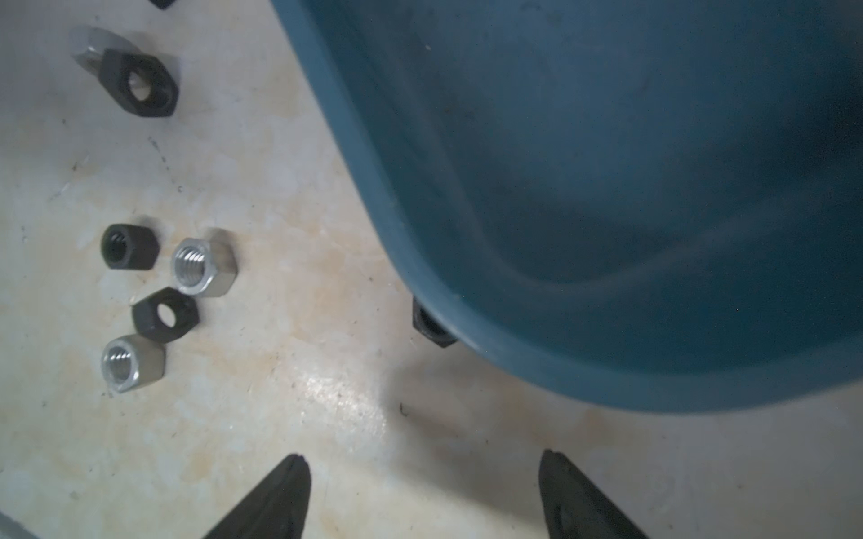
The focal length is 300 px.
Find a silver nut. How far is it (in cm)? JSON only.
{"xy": [202, 261], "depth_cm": 13.6}
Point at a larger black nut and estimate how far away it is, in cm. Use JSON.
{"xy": [121, 62], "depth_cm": 12.8}
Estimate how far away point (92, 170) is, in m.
0.16
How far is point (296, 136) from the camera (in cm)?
13.1
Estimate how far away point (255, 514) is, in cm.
6.8
